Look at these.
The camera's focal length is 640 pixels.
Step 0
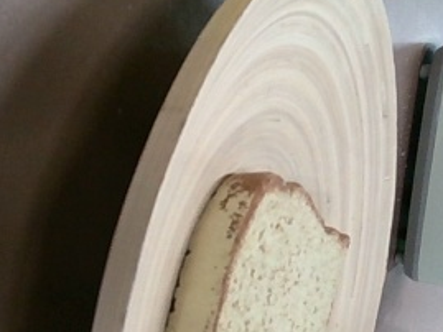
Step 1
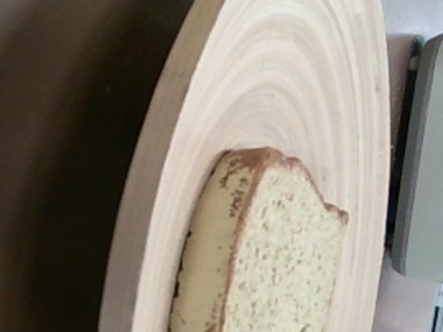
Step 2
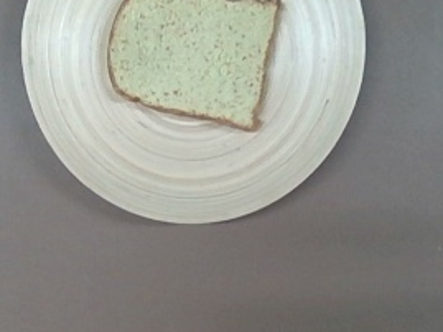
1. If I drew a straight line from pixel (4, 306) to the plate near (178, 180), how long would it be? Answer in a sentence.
Between pixel (4, 306) and the plate near (178, 180), the distance is 0.218 m.
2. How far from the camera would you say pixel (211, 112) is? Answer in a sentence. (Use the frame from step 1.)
From the lens, pixel (211, 112) is about 0.204 m away.
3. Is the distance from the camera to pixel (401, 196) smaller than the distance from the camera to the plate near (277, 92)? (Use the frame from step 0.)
no
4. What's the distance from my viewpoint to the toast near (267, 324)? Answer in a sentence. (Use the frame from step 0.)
The image puts the toast near (267, 324) at a depth of 0.250 m.
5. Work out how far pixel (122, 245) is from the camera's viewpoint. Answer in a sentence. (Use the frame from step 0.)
Pixel (122, 245) appears at a camera distance of 0.138 m.
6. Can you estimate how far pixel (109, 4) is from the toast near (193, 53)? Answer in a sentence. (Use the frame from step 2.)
The Euclidean distance from the toast near (193, 53) to pixel (109, 4) measures 0.088 m.
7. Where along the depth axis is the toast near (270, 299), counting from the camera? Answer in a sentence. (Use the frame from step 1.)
The toast near (270, 299) is at a depth of 0.234 m.
